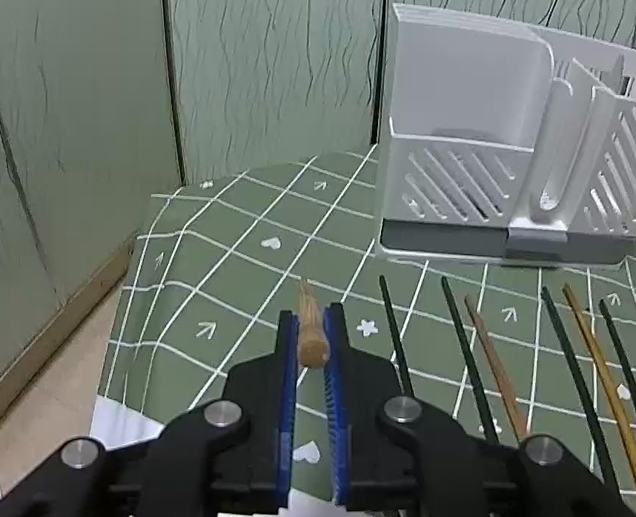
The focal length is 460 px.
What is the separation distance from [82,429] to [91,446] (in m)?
0.783

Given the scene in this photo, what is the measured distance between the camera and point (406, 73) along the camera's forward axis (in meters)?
0.286

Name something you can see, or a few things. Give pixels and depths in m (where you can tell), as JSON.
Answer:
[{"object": "white utensil holder", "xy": [528, 137], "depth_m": 0.289}, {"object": "green checked tablecloth", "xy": [231, 270], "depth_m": 0.341}, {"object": "light wooden chopstick", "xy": [311, 337]}]

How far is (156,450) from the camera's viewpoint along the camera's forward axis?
0.069 metres

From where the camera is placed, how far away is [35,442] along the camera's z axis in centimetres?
65.2

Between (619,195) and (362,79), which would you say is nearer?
(619,195)

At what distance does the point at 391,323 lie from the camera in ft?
1.025

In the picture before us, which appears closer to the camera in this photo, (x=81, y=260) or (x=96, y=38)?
(x=96, y=38)

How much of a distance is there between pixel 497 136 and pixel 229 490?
0.304m

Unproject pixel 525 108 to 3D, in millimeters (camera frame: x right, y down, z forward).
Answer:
(145, -101, 281)

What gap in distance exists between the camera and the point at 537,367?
283mm

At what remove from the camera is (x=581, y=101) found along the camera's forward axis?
26.4 centimetres

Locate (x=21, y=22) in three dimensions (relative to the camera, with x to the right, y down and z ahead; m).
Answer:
(-0.435, -0.335, 0.496)

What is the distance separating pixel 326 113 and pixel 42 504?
2.830ft

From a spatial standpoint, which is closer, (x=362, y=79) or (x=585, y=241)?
(x=585, y=241)

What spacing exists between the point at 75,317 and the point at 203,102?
20.81 inches

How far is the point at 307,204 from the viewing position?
1.368 ft

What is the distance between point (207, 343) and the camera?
29.1cm
